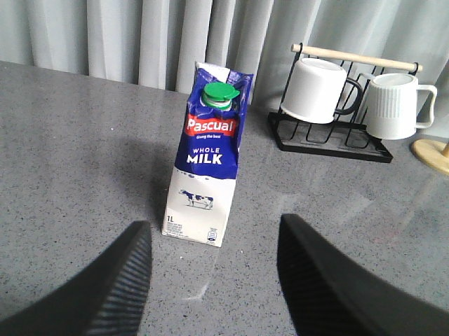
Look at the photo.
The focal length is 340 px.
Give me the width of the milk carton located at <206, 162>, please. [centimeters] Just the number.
6.3
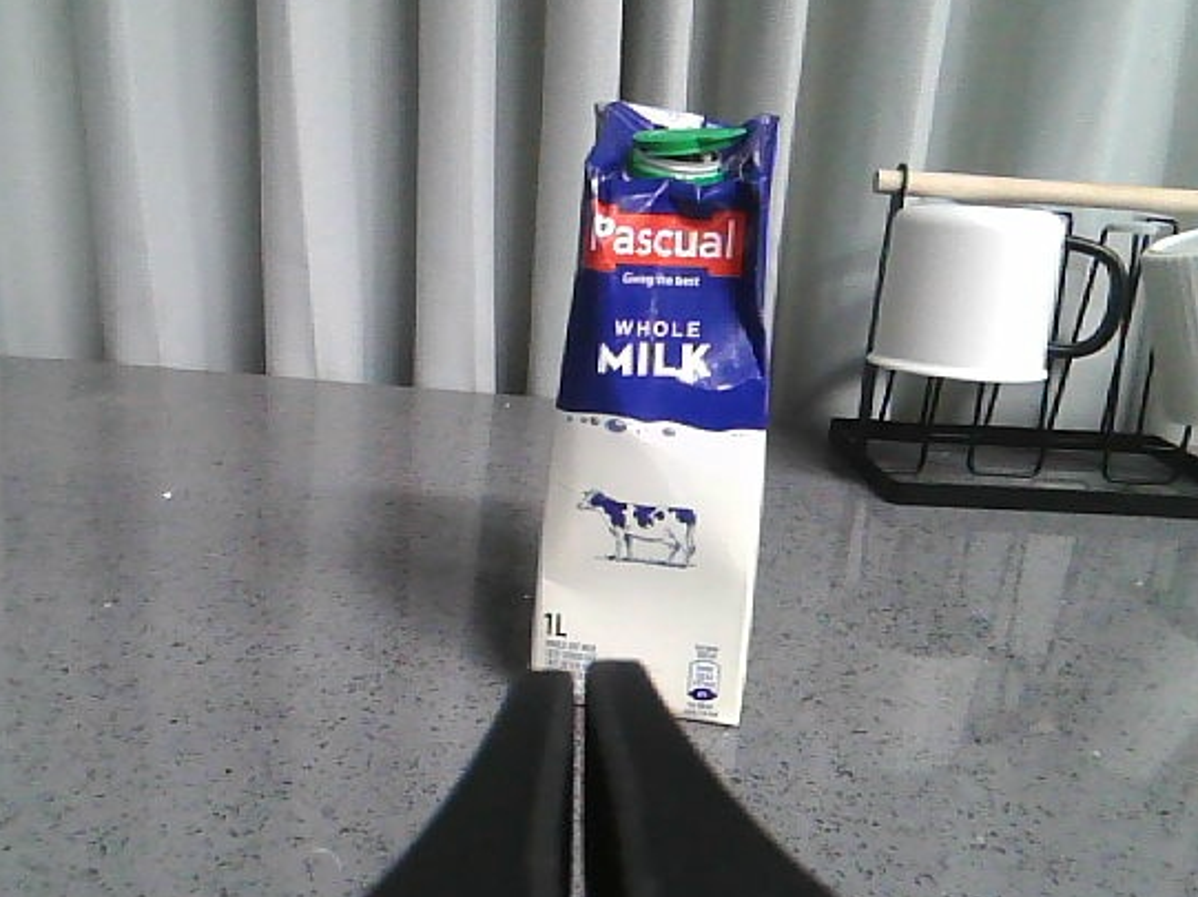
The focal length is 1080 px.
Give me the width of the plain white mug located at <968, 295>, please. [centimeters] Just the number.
9.0
